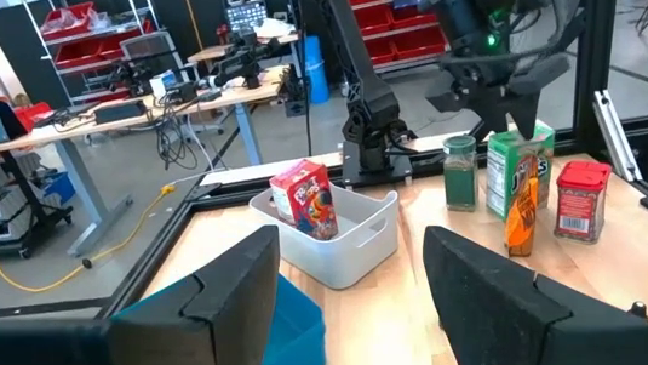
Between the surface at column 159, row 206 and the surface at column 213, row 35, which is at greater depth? The more distant is the surface at column 213, row 35.
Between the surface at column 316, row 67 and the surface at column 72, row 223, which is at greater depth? The more distant is the surface at column 316, row 67.
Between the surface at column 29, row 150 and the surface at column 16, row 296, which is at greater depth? The more distant is the surface at column 29, row 150.
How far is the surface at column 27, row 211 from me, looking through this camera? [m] Close to 2.62 m.
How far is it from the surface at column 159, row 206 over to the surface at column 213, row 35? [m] It's about 2.24 m.
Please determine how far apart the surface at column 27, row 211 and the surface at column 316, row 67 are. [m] About 2.67 m apart.
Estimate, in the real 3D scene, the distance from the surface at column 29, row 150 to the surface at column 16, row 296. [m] 1.11 m
